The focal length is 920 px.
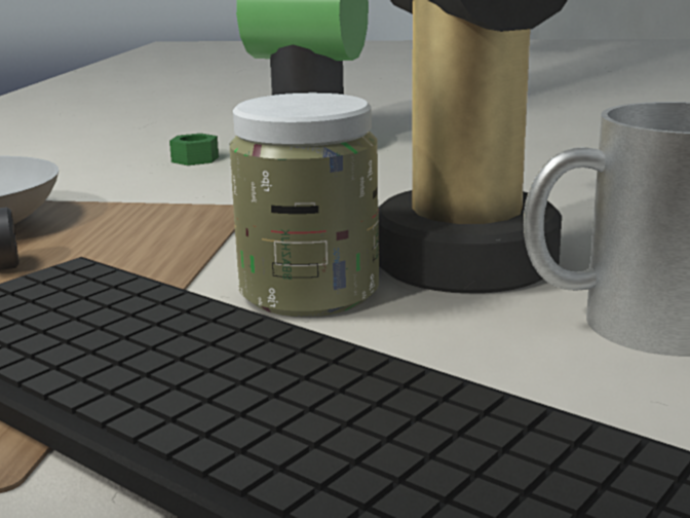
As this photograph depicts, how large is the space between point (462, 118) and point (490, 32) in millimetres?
48

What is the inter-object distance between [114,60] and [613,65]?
790mm

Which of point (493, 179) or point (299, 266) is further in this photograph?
point (493, 179)

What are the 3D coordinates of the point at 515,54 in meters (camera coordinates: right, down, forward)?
(0.094, -0.112, 0.502)

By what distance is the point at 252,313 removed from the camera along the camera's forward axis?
451 mm

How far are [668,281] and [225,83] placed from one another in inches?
35.95

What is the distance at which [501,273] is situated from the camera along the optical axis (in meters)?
0.51

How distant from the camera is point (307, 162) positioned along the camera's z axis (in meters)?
0.46

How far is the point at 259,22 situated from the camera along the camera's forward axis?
2.630 feet

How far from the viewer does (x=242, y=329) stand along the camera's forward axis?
0.44 meters

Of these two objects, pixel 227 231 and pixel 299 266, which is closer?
pixel 299 266

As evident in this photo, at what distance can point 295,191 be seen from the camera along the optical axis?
46.4 cm

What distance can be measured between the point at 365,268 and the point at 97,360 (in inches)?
6.10

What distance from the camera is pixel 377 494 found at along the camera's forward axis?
30.6 centimetres

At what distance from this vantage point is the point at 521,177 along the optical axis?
0.53m

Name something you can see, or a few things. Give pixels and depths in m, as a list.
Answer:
- keyboard [289,413]: 0.357 m
- mug [665,224]: 0.420 m

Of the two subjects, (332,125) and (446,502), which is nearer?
(446,502)

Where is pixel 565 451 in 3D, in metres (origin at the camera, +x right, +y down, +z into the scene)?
(0.079, 0.069, 0.329)
